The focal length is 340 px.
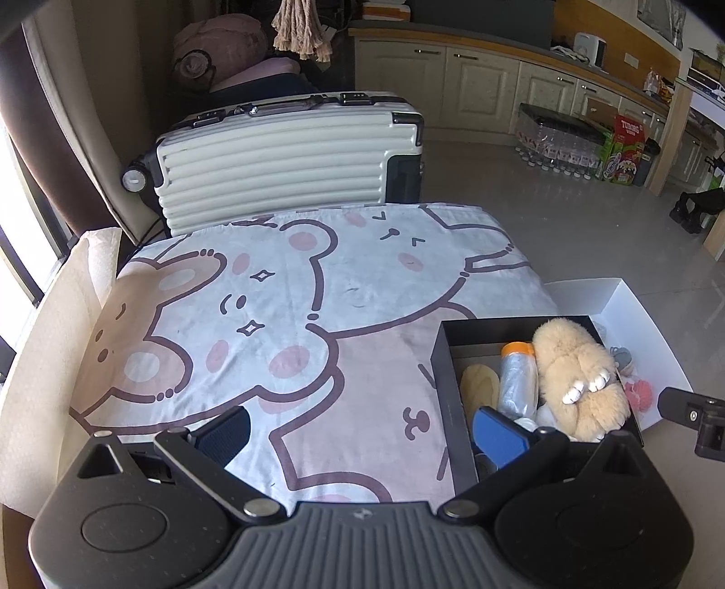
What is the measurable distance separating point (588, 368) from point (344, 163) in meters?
0.480

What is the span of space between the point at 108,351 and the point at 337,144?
0.489 metres

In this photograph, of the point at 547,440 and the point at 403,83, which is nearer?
the point at 547,440

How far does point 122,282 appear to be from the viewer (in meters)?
0.495

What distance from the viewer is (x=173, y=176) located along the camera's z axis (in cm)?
47.2

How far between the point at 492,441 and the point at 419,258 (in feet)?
1.378

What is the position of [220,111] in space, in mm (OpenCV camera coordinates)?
(-268, -418, 503)

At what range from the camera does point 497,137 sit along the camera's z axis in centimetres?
128.9

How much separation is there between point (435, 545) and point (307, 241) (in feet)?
1.716

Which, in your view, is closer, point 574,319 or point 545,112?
point 574,319

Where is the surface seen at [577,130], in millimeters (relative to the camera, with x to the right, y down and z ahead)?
(915, -847, 1019)

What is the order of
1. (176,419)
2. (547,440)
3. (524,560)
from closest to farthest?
1. (524,560)
2. (547,440)
3. (176,419)

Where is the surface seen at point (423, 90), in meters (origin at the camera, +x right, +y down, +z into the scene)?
(0.256, -0.981, 1.111)

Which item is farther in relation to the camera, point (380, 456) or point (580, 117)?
point (580, 117)

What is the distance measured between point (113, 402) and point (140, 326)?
12.7 cm

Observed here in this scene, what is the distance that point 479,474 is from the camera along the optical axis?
0.797ft

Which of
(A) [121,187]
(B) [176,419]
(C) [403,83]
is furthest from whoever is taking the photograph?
(C) [403,83]

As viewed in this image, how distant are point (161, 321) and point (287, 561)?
483mm

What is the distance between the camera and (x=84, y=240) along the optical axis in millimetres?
366

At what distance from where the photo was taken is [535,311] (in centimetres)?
44.1

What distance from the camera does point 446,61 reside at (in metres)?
1.003

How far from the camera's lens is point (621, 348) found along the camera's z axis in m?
0.554

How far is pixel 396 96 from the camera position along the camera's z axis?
0.563 metres
